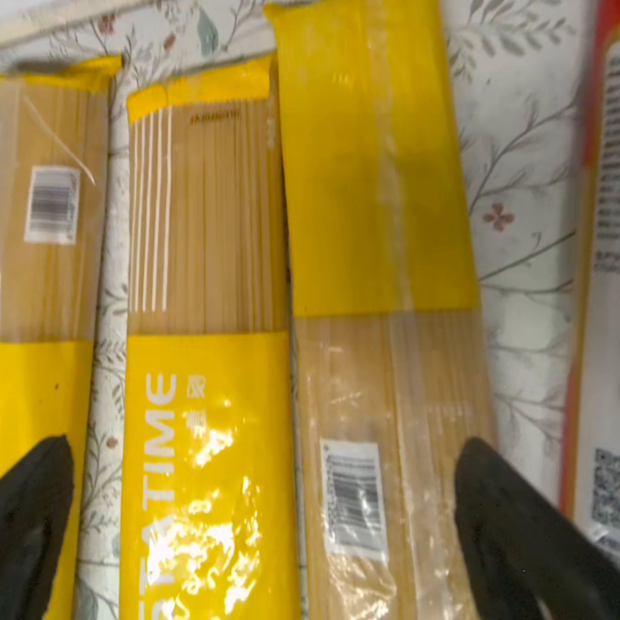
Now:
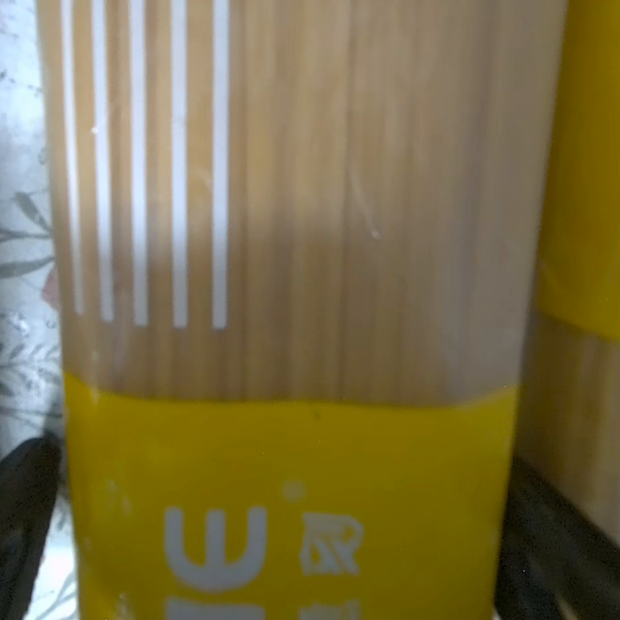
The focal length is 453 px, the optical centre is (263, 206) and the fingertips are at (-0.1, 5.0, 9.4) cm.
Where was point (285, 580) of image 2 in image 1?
[181, 400]
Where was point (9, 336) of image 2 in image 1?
[114, 338]
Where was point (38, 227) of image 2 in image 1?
[126, 295]
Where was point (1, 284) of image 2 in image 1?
[114, 317]
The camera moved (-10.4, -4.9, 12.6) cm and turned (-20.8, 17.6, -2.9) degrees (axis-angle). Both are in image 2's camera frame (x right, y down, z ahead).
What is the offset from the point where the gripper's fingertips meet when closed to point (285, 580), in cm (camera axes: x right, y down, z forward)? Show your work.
In image 1: (181, 400)
Lens distortion: small
With the camera's turn undone = (181, 400) rotated by (20.8, -17.6, 2.9) degrees = (30, 226)
Disparity in y = 226 - 580 = -354 px
Pixels from centre = 226 - 206 = 20 px
Depth = (focal length * move down - pixels from centre * move ahead) / disparity = (453 * (-4.9) - 20 * 12.6) / (-354) = (-2219.7 - 252) / (-354) = -2471.7 / (-354) = 7.0 cm
Right of the camera ~ 0.3 cm
Down from the camera ~ 5.4 cm
Offset = (right, down, depth) - fingertips = (0.3, 5.4, 7.0) - (-0.1, 5.0, 9.4) = (0.4, 0.4, -2.4) cm
Would closing now pinch that exact spot? yes
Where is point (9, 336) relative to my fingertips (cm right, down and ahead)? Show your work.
In image 1: (114, 338)
Lens distortion: small
With the camera's turn undone = (114, 338) rotated by (20.8, -17.6, 2.9) degrees = (-58, 164)
Disparity in y = 164 - 336 = -172 px
Pixels from centre = 164 - 206 = -42 px
Depth = (focal length * move down - pixels from centre * move ahead) / disparity = (453 * (-4.9) - (-42) * 12.6) / (-172) = (-2219.7 - (-529.2)) / (-172) = -1690.5 / (-172) = 9.8 cm
Right of the camera = (x - centre x) * depth / focal length = (9 - 263) * 9.8 / 453 = -5.5 cm
Down from the camera = (y - centre y) * depth / focal length = (336 - 206) * 9.8 / 453 = 2.8 cm
Offset = (right, down, depth) - fingertips = (-5.5, 2.8, 9.8) - (-0.1, 5.0, 9.4) = (-5.4, -2.2, 0.4) cm
Would closing now pinch that exact spot? no
